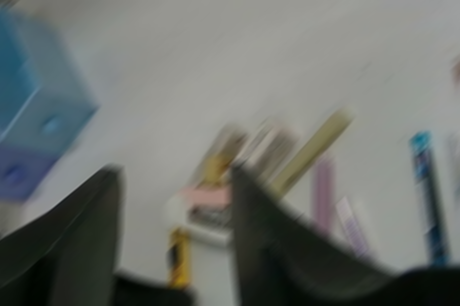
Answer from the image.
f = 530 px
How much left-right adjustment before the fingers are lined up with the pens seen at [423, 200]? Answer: 14 cm to the right
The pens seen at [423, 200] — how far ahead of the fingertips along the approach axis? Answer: 8 cm
